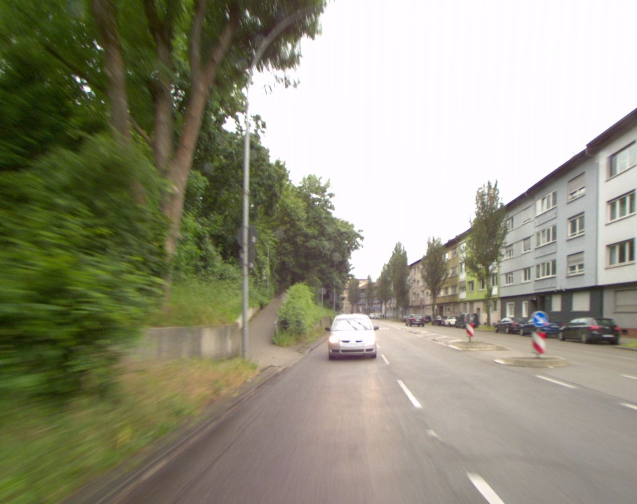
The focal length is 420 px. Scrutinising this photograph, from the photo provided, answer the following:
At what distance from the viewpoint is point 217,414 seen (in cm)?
643

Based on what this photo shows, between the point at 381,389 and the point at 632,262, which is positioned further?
the point at 632,262

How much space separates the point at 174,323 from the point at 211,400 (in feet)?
12.8

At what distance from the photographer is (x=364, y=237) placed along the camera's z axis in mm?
42411

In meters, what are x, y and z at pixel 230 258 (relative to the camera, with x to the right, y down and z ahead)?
(-5.84, 0.58, 29.09)

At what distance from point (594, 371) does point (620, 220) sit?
21080 mm

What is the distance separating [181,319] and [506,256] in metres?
42.5

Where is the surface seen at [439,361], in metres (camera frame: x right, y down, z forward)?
(3.88, 3.48, 12.88)

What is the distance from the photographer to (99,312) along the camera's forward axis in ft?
16.0

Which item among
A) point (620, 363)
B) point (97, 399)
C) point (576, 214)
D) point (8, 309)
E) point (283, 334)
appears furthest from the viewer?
point (576, 214)

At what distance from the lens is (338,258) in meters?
40.1

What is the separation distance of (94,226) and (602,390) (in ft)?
33.8

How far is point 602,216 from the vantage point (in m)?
28.6

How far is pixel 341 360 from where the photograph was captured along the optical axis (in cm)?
1385

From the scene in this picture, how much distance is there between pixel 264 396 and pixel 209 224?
1554cm

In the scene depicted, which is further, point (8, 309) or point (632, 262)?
point (632, 262)

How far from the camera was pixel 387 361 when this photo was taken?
13.3m

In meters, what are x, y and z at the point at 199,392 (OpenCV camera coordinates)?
(-1.93, 2.29, 6.68)

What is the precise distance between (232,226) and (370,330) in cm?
1774

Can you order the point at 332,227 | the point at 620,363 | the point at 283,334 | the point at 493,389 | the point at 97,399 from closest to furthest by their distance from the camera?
the point at 97,399, the point at 493,389, the point at 620,363, the point at 283,334, the point at 332,227

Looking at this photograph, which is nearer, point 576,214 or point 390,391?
point 390,391

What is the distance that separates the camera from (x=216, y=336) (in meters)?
12.2

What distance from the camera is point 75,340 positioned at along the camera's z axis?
436 cm
